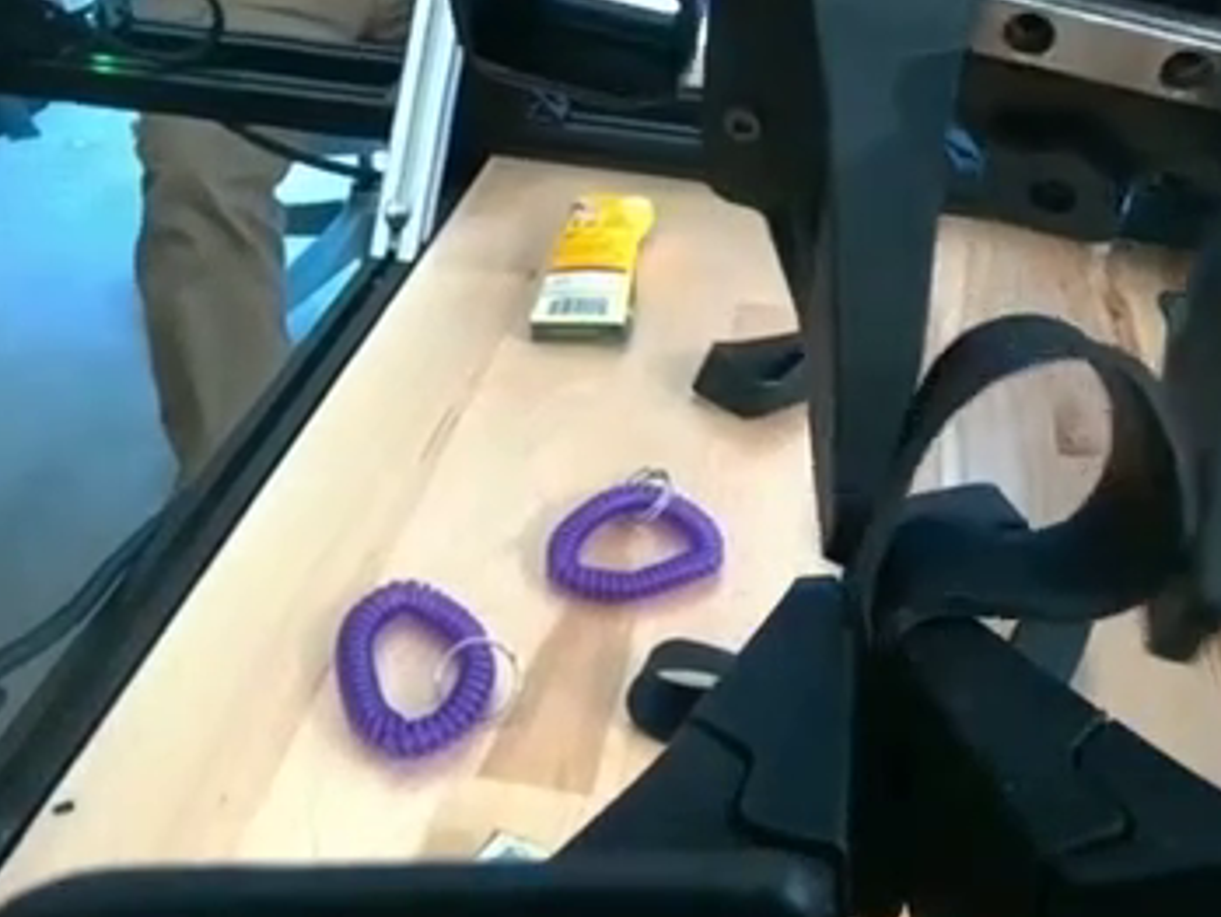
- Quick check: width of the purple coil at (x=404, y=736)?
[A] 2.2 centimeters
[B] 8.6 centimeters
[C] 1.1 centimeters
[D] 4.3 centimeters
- D
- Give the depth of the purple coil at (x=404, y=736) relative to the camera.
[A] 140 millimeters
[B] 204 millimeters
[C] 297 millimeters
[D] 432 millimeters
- C
